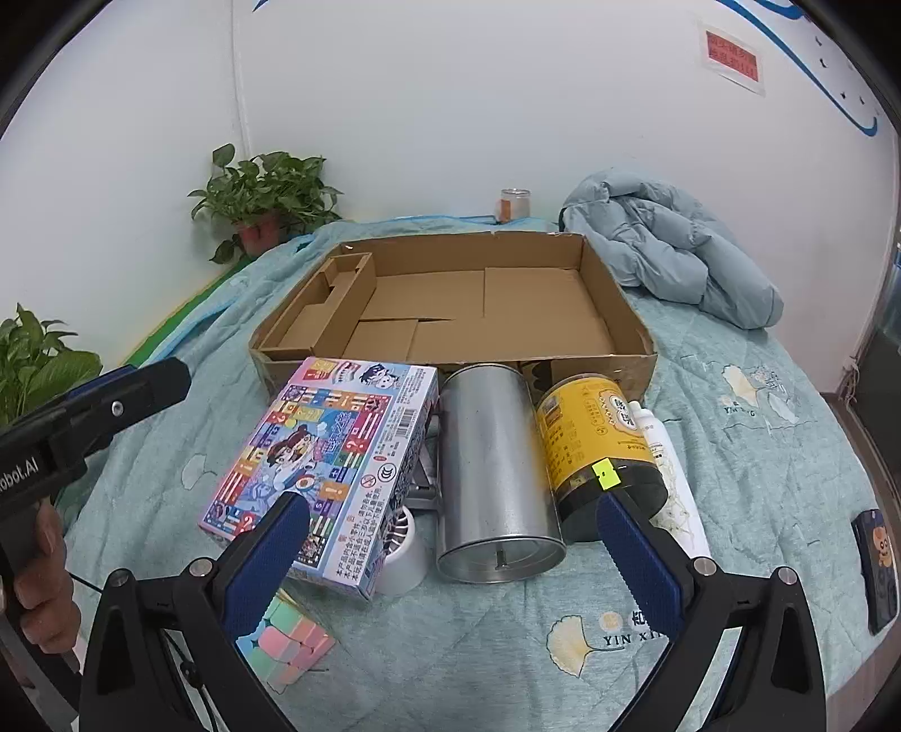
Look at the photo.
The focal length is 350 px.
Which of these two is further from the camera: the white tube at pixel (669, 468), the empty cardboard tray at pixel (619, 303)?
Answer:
The empty cardboard tray
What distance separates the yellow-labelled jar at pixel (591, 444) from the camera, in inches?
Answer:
8.6 inches
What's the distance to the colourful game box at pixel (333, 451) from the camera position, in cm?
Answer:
21.9 centimetres
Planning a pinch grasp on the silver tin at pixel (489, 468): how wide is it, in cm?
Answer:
7.5 centimetres
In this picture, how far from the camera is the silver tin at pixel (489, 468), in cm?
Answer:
21.8 centimetres
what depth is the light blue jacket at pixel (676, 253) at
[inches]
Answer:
18.2 inches
